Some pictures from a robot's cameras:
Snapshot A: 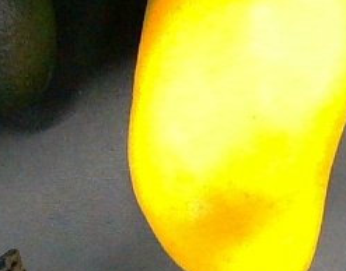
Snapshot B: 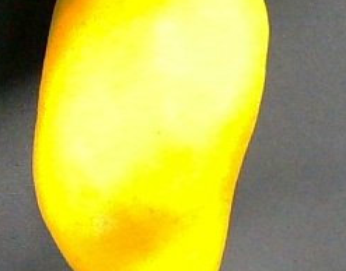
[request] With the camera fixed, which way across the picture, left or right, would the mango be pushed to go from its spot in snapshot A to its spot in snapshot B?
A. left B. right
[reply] A.
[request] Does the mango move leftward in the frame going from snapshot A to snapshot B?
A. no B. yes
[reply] B.
